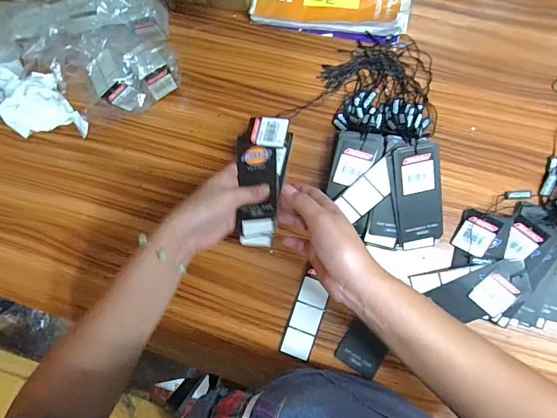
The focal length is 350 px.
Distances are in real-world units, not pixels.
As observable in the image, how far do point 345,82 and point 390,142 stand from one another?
0.410ft

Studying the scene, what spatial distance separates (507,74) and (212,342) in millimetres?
510

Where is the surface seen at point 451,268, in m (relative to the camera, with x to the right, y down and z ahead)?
(0.207, 0.072, 0.436)

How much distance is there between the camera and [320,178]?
45.3 centimetres

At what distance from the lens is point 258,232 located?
38.7 cm

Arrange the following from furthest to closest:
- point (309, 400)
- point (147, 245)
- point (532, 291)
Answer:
point (532, 291)
point (147, 245)
point (309, 400)

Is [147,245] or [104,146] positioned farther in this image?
[104,146]

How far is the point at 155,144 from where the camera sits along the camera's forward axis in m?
0.482

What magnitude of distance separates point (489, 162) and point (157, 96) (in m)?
0.433

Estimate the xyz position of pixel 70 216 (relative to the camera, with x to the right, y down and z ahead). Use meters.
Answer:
(-0.290, 0.011, 0.480)

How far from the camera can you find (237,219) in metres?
0.399

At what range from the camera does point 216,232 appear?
0.364m

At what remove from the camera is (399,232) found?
0.415 m

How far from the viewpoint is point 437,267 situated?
44.1cm

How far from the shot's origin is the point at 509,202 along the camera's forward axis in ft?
1.445

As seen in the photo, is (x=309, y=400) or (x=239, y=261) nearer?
(x=309, y=400)

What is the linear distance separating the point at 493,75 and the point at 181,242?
435 millimetres

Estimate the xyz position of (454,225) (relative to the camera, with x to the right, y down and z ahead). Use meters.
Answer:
(0.216, 0.020, 0.448)

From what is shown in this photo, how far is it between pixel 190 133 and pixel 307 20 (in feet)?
0.718

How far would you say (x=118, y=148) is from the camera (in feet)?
1.572

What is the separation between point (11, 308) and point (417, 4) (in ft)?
2.349

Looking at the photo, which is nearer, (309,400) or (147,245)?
(309,400)

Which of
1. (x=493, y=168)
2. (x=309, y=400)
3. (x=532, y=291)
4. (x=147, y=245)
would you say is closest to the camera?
(x=309, y=400)
